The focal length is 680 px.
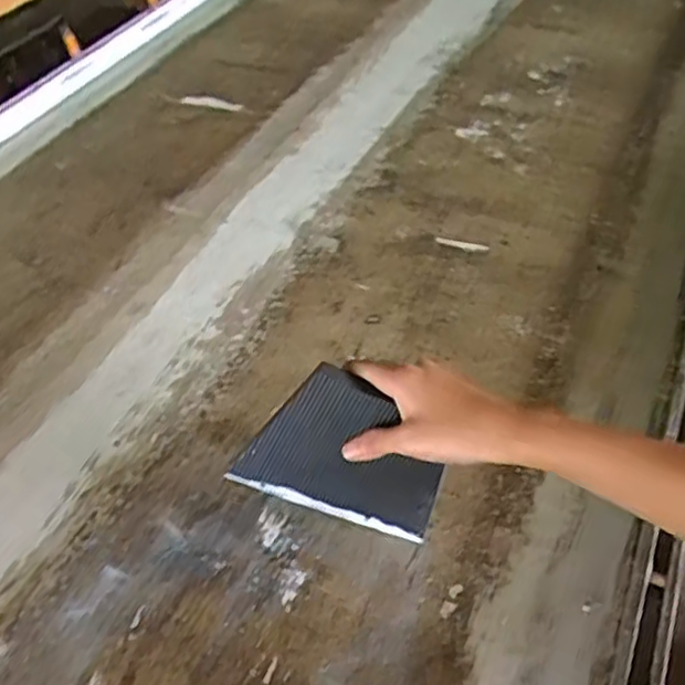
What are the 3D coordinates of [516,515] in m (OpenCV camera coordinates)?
(0.134, 0.133, 0.526)

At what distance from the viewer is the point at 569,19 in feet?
3.67

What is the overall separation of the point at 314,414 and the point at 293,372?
201 mm

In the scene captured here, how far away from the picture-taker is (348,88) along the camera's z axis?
1.03 metres

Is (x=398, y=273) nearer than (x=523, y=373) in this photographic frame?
No

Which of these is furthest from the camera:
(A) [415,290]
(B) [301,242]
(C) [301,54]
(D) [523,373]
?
(C) [301,54]

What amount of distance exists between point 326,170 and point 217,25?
59.1 centimetres

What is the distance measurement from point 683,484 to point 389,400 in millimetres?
171

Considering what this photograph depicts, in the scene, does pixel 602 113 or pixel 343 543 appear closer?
pixel 343 543

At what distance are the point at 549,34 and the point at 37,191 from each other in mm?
854

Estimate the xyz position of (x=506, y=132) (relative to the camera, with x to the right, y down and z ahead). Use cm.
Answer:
(22.1, -28.3, 92.1)

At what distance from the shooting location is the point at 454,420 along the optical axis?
1.325 feet

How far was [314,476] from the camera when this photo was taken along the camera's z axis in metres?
0.47

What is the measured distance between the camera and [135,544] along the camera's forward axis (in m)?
0.54

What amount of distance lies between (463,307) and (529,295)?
0.222 feet

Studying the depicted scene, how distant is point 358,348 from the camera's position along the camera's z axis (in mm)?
654

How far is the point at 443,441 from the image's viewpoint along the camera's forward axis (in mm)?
404

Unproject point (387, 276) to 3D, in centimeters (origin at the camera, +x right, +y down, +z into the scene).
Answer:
(4.7, -6.9, 72.3)

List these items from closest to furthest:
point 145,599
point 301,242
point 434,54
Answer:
point 145,599 < point 301,242 < point 434,54

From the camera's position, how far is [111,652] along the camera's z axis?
0.48 m

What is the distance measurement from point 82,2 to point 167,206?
1.20m

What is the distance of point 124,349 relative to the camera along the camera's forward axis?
27.21 inches

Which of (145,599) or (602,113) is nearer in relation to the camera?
(145,599)
